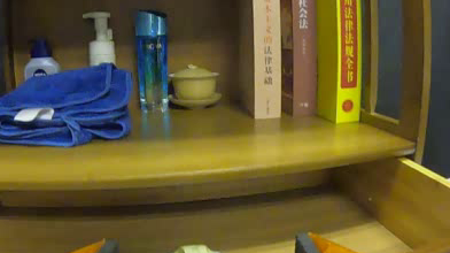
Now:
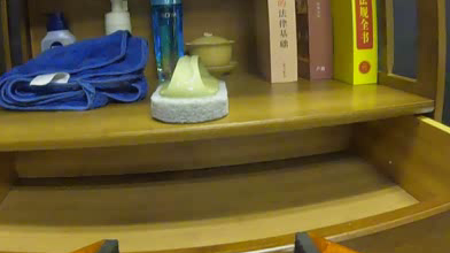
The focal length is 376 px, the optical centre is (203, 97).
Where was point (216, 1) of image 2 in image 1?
[201, 31]
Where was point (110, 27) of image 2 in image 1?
[94, 56]
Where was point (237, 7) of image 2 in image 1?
[221, 37]
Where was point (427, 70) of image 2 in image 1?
[410, 109]
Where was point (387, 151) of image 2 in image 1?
[367, 187]
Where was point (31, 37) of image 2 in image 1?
[14, 61]
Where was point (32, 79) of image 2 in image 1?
[17, 114]
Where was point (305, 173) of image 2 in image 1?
[286, 207]
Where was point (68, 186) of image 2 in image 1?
[50, 217]
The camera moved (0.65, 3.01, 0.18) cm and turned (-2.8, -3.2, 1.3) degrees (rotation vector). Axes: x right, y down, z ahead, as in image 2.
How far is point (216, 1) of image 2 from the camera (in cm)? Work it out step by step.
In image 1: (201, 31)
Lens distortion: too large to triangulate
Estimated depth ≈ 66.8 cm
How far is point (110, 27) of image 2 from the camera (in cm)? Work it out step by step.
In image 1: (94, 56)
Lens distortion: too large to triangulate
Estimated depth ≈ 61.9 cm
